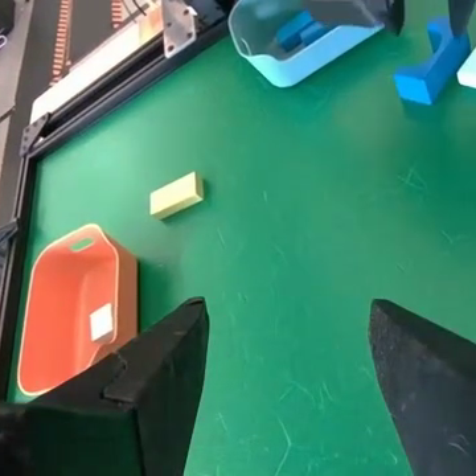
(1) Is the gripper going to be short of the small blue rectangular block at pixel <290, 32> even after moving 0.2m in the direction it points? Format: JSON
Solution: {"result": true}
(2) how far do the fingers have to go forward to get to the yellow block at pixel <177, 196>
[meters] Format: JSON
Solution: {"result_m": 0.339}
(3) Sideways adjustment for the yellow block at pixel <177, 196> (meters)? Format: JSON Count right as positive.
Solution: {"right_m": -0.088}
